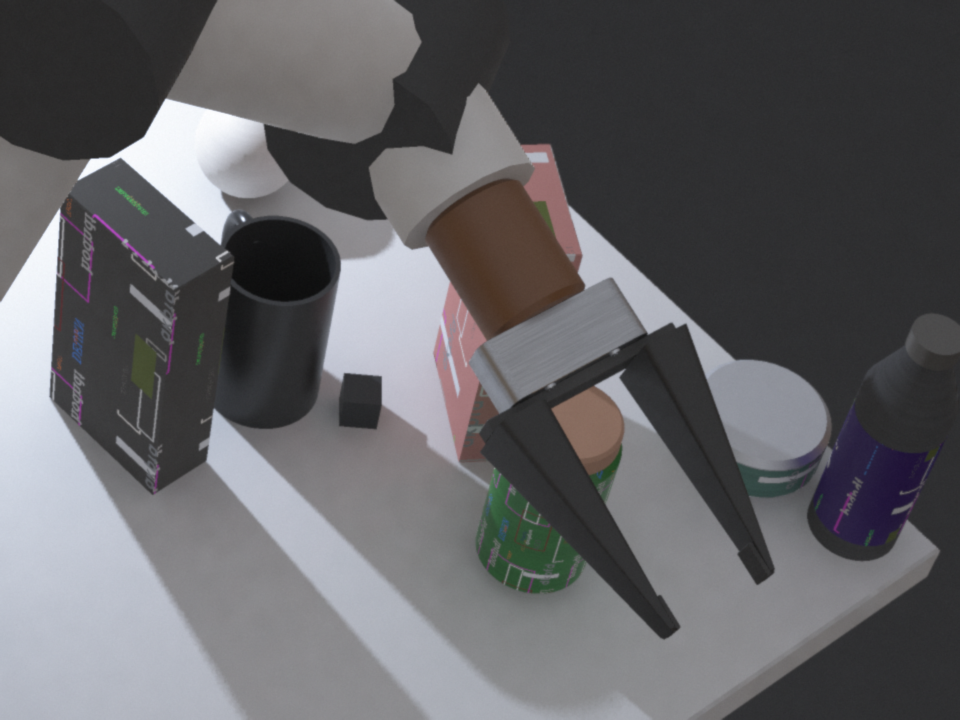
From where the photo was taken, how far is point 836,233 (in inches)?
113.87

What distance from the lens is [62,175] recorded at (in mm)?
943

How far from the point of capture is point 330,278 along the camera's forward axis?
1.403 metres

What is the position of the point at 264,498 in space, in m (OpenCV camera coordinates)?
(-0.123, 0.079, 1.403)

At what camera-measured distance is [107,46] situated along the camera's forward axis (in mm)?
850

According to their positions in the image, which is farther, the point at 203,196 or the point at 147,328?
the point at 203,196

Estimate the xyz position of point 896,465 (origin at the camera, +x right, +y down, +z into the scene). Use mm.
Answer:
(233, 59, 1379)

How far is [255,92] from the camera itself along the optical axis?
0.965 metres

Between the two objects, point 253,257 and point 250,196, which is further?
point 250,196

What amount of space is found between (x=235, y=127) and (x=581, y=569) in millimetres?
353

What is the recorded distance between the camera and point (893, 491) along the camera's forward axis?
1.397 m

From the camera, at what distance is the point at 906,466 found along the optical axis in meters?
1.380

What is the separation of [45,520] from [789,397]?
0.444 meters

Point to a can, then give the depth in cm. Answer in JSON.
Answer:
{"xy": [771, 425], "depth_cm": 145.7}

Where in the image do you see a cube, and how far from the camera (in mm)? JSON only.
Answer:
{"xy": [360, 401], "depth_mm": 1433}

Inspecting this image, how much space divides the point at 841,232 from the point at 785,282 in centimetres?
11.9

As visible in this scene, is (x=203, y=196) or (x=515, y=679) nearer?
(x=515, y=679)

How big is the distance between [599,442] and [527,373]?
0.264 m

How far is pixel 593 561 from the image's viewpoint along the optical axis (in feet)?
3.449
